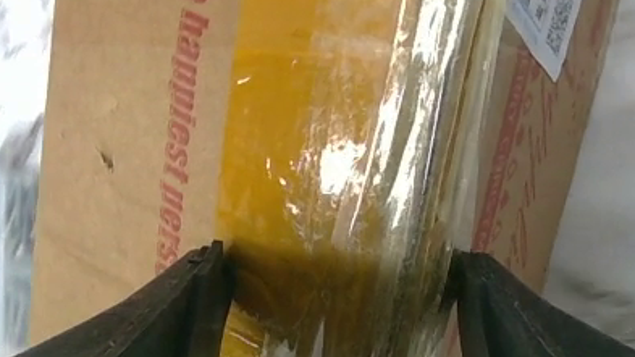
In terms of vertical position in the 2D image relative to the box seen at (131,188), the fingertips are further down.
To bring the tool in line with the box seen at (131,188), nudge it left.
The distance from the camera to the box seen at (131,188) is 17 centimetres.
